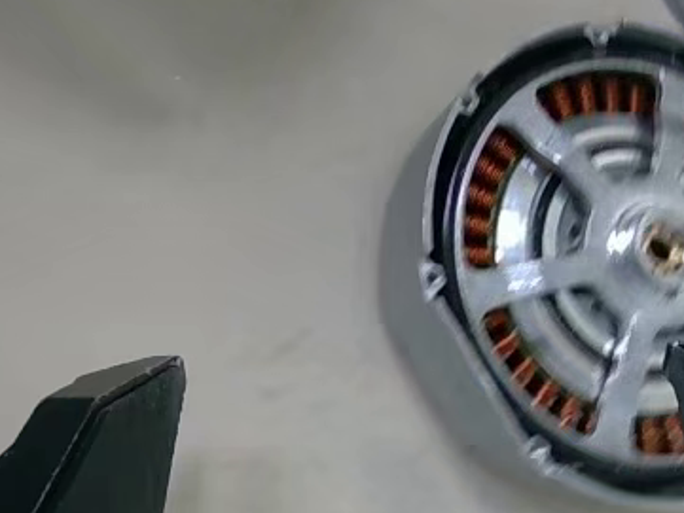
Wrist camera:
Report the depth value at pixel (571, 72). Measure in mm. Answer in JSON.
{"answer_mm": 154}

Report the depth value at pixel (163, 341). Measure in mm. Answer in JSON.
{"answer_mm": 140}

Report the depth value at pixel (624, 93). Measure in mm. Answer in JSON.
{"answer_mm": 157}

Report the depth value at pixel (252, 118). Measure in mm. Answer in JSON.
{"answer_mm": 154}

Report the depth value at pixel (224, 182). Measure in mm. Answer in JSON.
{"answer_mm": 150}

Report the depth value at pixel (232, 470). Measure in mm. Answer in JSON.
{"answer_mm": 138}

